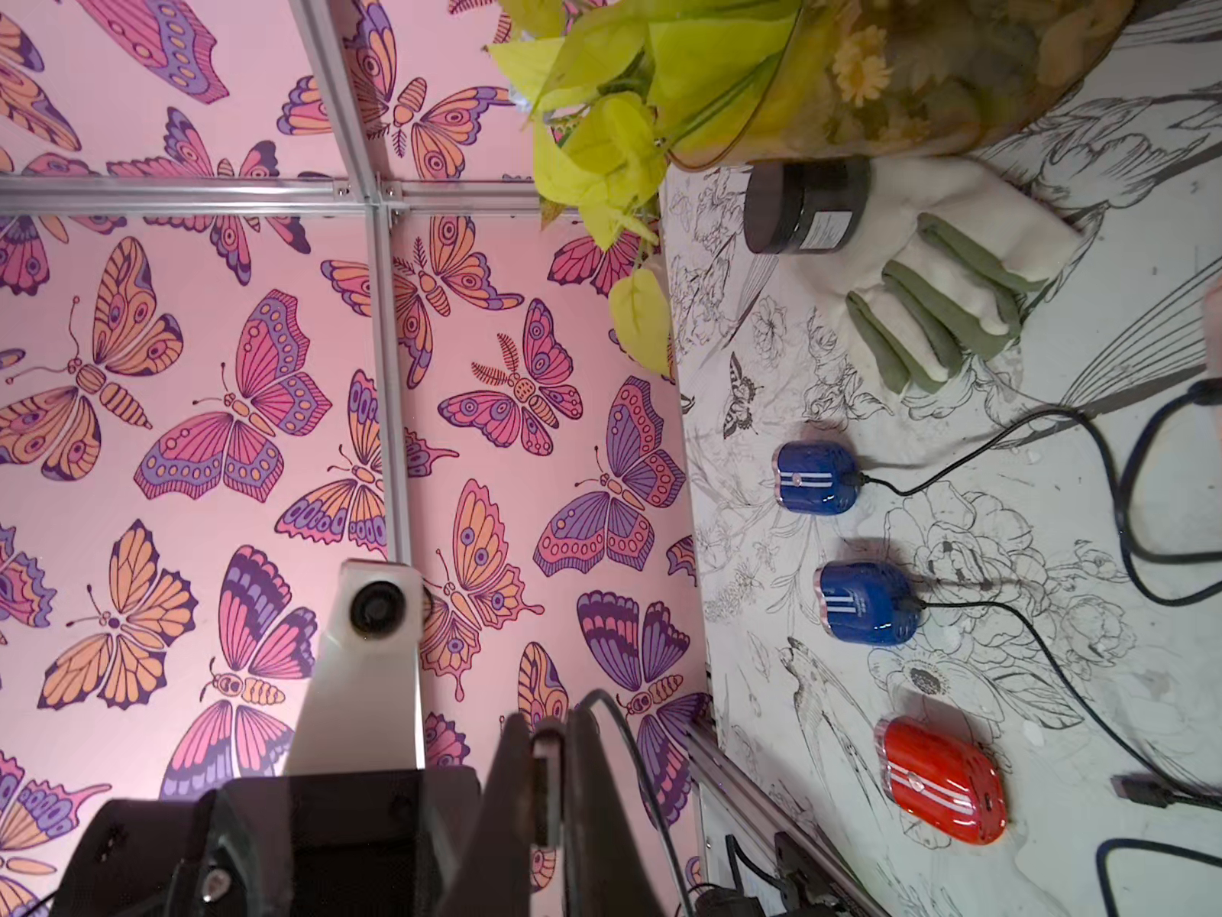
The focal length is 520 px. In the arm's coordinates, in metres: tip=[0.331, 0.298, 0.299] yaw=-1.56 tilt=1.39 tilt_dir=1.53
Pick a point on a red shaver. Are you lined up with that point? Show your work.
Red shaver: at (939, 783)
Going straight down, the gripper lands: right of the image
Offset right in the image ≈ -0.100 m
Offset up in the image ≈ -0.211 m
Image right, in the arm's axes = (cos(yaw), sin(yaw)) = (cos(-1.56), sin(-1.56)) = (0.011, -1.000)
Image up, in the arm's axes = (-sin(yaw), cos(yaw)) = (1.000, 0.011)
Move = offset right × image right + offset up × image up = -0.100 × (0.011, -1.000) + (-0.211) × (1.000, 0.011) = (-0.212, 0.098) m
Target = tip + move = (0.331, 0.298) + (-0.212, 0.098) = (0.119, 0.396) m
Length of the move = √((-0.212)² + 0.098²) = 0.234 m
Lined up (within 0.02 m)? 0.234 ≥ 0.02, so no
